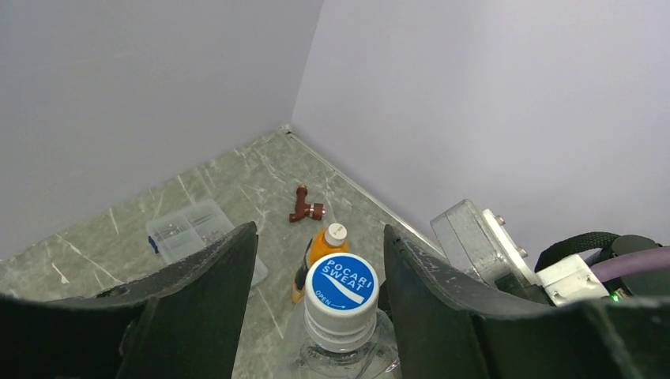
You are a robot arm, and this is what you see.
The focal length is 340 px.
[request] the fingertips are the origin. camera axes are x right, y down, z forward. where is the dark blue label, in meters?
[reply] (0.010, 0.017, -0.015)
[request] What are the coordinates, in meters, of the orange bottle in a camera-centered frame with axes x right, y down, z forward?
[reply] (-0.008, 0.077, 0.513)
